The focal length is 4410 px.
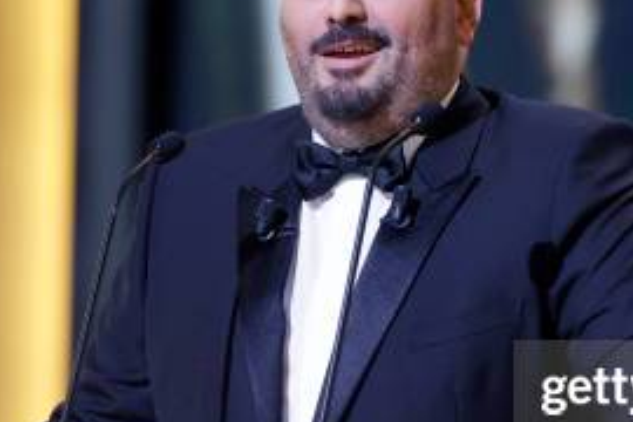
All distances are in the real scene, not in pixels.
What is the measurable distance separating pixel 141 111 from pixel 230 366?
3.12 m

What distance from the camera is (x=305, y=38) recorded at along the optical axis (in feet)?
17.0

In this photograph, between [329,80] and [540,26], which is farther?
[540,26]

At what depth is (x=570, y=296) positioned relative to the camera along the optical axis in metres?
4.73

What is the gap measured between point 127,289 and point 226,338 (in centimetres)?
48

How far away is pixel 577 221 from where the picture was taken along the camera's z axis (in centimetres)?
476

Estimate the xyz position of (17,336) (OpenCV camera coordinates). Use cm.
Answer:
(-53, 22, 777)

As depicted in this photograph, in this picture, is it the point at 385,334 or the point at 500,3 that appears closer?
the point at 385,334

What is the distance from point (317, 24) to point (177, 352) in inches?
22.6

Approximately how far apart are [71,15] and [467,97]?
3.05 m

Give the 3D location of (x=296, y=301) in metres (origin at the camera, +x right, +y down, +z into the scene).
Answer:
(-0.02, 0.10, 4.84)

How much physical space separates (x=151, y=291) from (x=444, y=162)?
14.6 inches

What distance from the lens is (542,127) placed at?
4982 mm

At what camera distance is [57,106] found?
26.3 feet

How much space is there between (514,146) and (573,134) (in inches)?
2.7

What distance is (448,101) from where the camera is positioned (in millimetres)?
5160

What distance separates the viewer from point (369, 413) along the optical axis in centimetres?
448

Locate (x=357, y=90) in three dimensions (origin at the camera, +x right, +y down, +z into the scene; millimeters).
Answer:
(48, -140, 5130)

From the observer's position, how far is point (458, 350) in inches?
180

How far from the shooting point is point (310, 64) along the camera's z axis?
203 inches

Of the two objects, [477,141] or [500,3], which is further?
[500,3]
